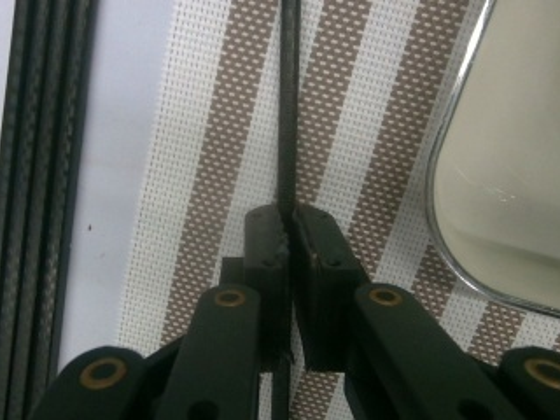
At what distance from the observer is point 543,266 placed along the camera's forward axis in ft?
0.361

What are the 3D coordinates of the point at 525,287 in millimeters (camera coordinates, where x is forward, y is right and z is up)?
(111, 68, -22)

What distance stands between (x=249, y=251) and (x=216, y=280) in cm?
4.0

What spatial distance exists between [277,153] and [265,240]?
33mm

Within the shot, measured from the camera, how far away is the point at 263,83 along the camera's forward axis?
3.92 inches

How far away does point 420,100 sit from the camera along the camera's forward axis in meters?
0.101

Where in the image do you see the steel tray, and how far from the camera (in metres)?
(546,175), 0.105 metres

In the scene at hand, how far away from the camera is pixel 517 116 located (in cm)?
10.2

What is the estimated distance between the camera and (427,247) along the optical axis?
11.0 cm

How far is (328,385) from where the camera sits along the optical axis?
0.117 m

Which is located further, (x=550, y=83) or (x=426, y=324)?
(x=550, y=83)

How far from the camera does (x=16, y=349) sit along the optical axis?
114 millimetres

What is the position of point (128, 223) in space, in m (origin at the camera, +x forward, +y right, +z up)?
(0.108, -0.044, -0.004)

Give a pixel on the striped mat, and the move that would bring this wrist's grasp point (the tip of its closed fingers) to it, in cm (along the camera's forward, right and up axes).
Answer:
[216,175], offset (-0.8, -1.8, 1.6)

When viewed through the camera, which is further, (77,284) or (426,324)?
(77,284)

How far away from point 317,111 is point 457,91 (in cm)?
3.5

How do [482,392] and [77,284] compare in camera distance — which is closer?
[482,392]

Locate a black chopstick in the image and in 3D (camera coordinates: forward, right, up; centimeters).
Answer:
(287,105), at (10.0, 0.2, 2.7)

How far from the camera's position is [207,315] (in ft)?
0.209

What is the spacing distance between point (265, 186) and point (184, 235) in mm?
28
